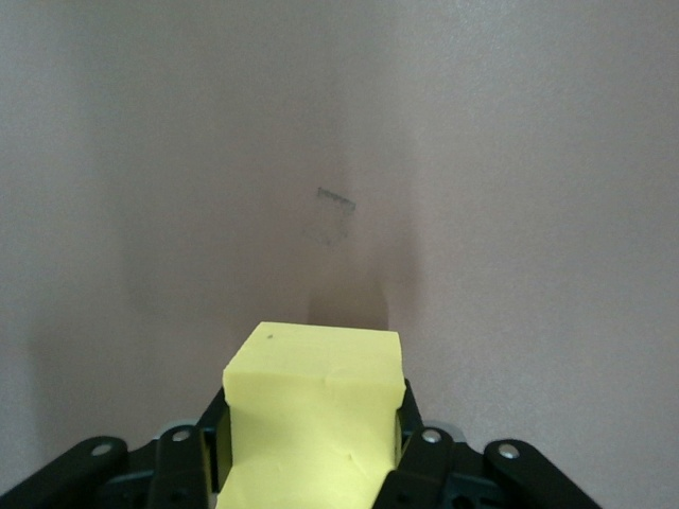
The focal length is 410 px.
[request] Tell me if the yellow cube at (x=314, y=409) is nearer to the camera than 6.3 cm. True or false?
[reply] False
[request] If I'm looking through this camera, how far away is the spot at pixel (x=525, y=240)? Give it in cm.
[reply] 19.1 cm
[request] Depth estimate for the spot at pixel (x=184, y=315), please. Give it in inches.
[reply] 8.3 in
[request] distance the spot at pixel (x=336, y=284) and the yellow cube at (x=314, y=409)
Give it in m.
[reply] 0.075 m
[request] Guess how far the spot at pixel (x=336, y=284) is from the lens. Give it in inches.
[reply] 8.0 in
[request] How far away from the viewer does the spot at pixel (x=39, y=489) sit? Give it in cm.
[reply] 9.1 cm
